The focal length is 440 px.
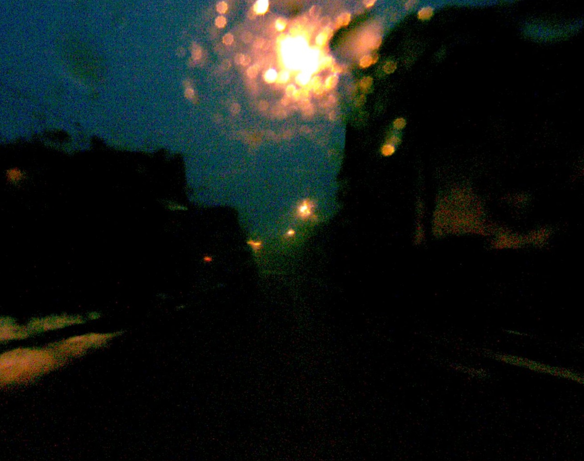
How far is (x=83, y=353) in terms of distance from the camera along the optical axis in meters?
7.54

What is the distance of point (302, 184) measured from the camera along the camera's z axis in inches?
68.1

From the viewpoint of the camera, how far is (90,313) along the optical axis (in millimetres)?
13420

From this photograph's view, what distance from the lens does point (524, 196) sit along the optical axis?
1837 cm

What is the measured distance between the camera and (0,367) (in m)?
5.34
